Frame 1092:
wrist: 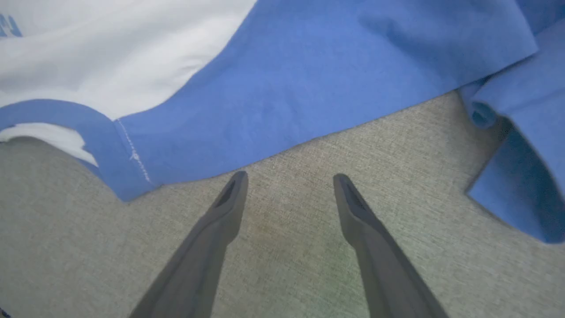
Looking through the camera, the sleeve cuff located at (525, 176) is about 10.2 cm away.
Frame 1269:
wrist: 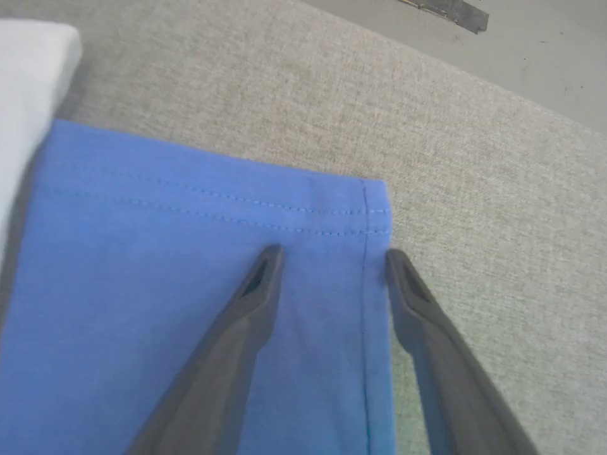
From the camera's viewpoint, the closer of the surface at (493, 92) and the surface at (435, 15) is the surface at (493, 92).
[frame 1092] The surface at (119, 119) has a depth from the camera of 12.3 cm.
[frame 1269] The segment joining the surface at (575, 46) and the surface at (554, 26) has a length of 5.5 cm.
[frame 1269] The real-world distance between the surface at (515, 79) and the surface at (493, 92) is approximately 51.3 cm.
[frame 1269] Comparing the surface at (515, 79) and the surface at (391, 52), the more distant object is the surface at (515, 79).
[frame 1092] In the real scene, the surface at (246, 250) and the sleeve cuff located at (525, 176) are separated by 14.3 cm, point to point.
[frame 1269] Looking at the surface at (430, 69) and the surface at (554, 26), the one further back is the surface at (554, 26).
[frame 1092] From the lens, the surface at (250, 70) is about 12.4 cm away.
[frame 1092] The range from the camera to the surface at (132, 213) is 11.9 cm.
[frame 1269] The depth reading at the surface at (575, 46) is 53.0 cm.
